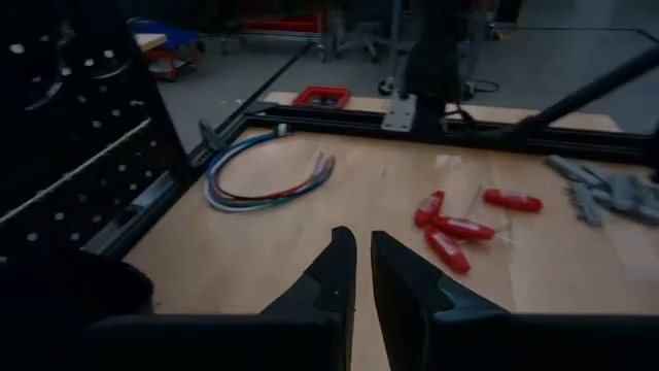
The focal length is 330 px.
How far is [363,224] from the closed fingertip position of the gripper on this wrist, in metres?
0.354

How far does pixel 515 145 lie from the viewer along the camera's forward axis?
571 millimetres

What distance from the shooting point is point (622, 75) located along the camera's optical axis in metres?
0.468

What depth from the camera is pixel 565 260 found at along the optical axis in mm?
395

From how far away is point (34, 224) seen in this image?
0.345m

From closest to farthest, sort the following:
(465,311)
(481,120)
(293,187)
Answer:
(465,311), (293,187), (481,120)

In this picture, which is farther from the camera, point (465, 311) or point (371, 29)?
point (371, 29)

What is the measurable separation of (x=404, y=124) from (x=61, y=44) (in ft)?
1.671

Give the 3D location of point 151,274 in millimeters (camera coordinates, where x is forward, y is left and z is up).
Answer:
(409, 222, -106)

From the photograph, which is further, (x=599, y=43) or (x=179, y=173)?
(x=599, y=43)

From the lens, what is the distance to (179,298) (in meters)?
0.380

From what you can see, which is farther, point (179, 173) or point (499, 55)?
point (499, 55)

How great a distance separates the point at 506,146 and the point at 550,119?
77mm

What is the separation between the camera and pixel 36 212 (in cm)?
34.6

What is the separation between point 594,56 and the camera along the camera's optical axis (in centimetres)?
307.1

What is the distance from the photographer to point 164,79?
3278 mm

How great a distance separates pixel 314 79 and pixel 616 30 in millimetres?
3442

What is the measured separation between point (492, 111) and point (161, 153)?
2.041ft

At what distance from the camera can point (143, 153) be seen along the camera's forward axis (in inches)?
18.61

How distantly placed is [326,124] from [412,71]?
0.619 feet

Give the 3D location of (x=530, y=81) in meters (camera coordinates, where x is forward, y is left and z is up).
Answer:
(2.685, -1.618, 0.866)

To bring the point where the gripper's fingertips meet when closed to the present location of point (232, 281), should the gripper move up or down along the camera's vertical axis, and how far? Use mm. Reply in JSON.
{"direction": "down", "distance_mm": 92}

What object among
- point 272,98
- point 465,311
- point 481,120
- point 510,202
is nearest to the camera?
point 465,311

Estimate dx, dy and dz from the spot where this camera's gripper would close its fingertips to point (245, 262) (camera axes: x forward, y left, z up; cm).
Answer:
(30.9, 11.8, -7.4)

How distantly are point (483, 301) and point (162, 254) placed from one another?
0.453 m

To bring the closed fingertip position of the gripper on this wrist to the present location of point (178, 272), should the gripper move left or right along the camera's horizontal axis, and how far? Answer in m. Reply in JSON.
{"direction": "left", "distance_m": 0.200}

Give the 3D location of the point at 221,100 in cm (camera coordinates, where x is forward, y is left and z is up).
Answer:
(281.1, 93.0, 74.4)
